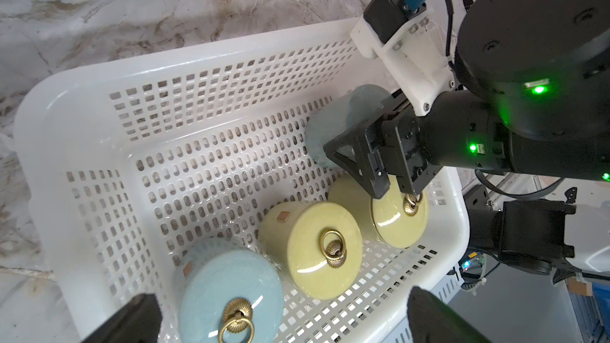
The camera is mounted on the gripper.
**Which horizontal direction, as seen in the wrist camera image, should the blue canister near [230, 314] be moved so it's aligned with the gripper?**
right

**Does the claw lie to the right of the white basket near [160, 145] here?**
yes

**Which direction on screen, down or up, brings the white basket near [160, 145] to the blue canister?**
down

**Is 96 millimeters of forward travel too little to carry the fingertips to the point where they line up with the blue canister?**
no

